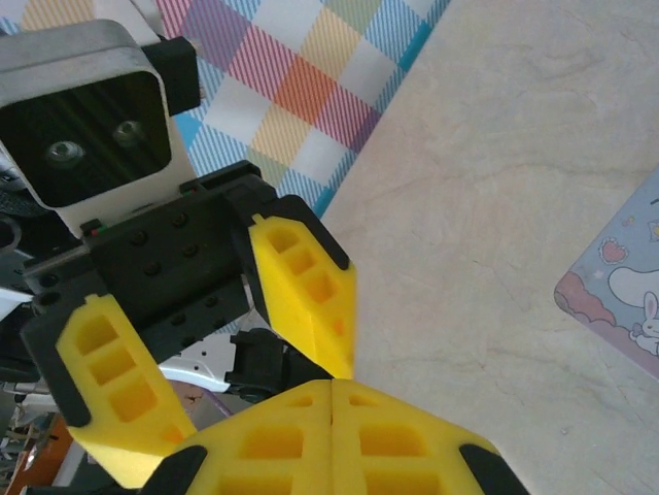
farther from lens, the point at 157,64 or the point at 510,128 - The point at 510,128.
distance camera to the point at 397,343 - 0.494 metres.
measured distance the point at 397,343 to the point at 415,139 - 0.303 metres.
viewer distance to the point at 561,46 - 0.448 metres.
depth at the point at 108,226 - 0.157 metres.
the point at 37,149 range from camera - 0.108 metres.
the point at 415,139 depth (from camera) - 0.603 metres.
